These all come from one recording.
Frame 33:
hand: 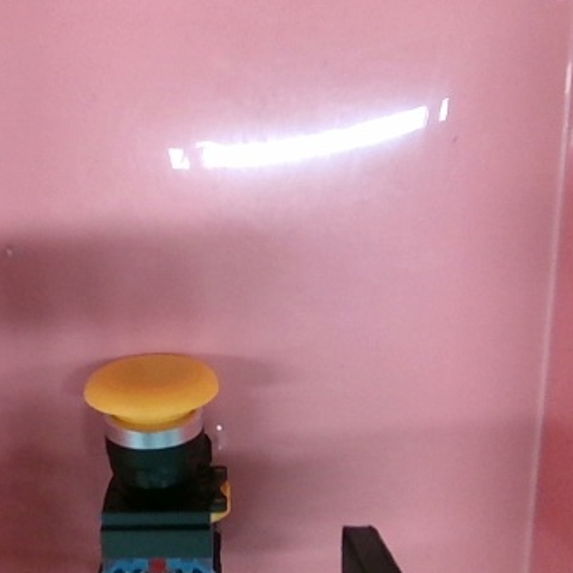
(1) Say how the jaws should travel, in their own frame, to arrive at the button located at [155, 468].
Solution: 0.0in right, then 0.3in up, then 1.1in forward.
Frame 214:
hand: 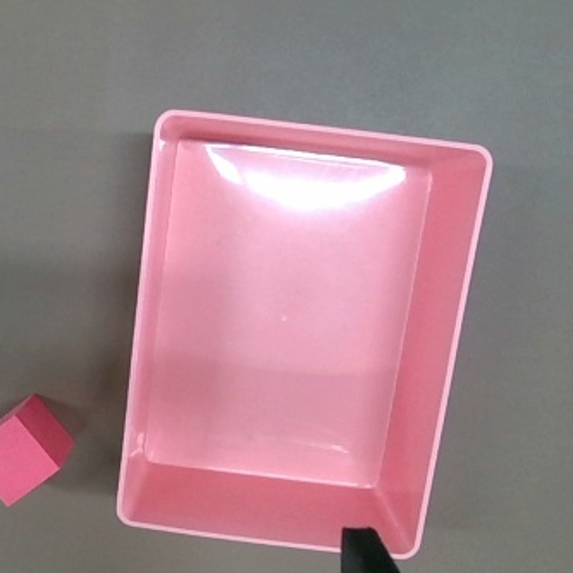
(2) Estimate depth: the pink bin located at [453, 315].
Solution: 19.4in.
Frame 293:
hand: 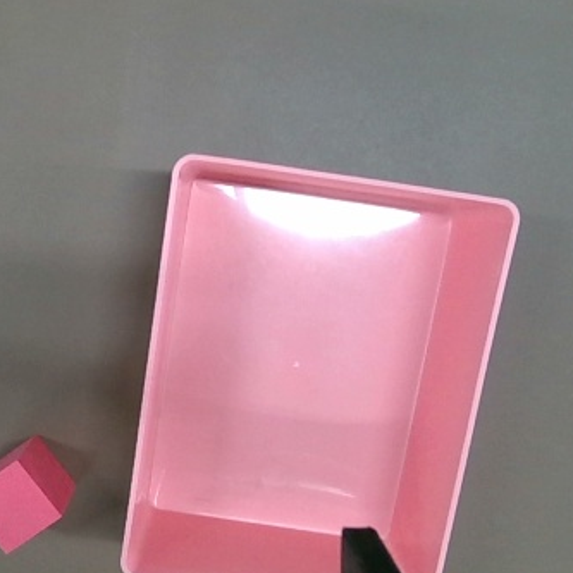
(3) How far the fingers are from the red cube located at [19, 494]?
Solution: 16.1in.
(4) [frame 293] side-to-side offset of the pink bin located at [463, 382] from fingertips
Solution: 8.6in right.
